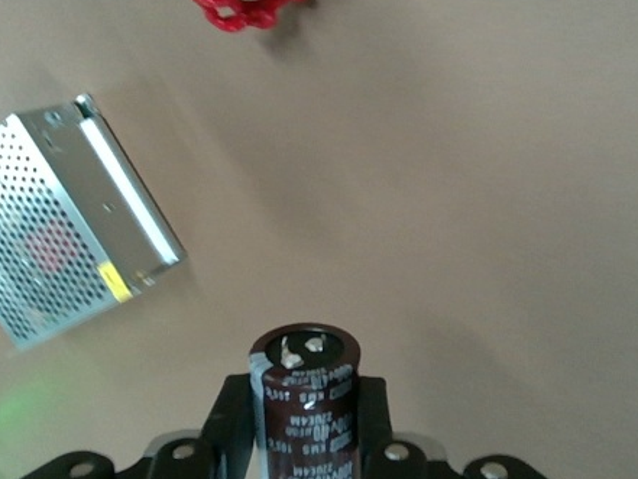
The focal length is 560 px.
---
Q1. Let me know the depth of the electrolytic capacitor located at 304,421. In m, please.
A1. 0.148

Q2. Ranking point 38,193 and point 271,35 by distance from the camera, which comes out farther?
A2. point 38,193

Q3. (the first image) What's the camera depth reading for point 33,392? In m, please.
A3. 0.409

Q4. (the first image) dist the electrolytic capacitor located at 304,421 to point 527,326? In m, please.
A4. 0.125

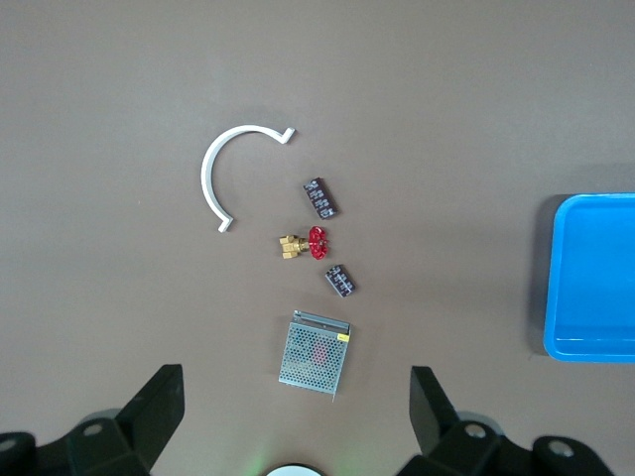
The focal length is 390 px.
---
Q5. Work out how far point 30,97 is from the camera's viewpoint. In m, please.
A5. 0.629

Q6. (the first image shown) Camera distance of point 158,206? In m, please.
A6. 0.293

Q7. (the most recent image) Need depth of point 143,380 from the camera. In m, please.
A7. 0.709

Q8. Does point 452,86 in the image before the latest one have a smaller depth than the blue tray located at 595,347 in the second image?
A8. yes

